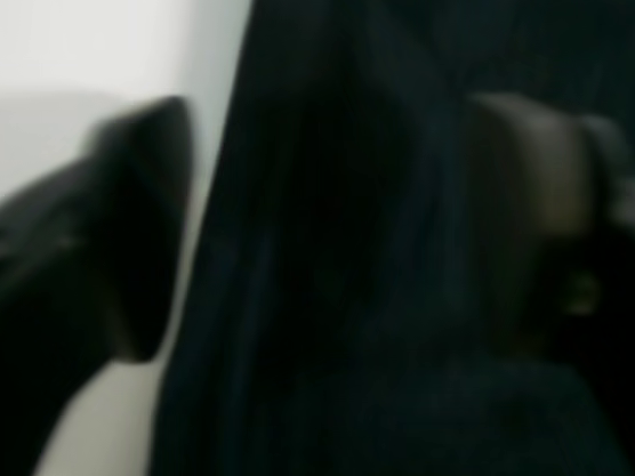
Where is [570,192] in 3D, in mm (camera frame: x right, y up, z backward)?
(34, 6, -82)

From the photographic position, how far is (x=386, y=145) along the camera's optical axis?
121 millimetres

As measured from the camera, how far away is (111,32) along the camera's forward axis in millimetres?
140

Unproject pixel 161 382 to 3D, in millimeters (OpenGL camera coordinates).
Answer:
(-30, -28, -125)

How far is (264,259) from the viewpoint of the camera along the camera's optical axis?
0.122 meters

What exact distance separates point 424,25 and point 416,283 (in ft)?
0.194

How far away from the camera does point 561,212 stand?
0.266 ft

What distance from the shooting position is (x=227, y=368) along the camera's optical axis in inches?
4.87

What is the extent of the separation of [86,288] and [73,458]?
0.059 meters

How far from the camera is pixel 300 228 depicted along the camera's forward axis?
0.397 ft

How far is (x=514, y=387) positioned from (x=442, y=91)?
0.063 m

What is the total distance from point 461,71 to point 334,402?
7.6 cm

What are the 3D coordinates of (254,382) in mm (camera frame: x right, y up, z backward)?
(-12, -28, -124)

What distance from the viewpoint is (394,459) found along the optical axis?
0.129m

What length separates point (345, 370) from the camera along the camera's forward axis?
0.420ft

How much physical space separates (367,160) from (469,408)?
0.055 meters

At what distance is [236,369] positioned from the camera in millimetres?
124
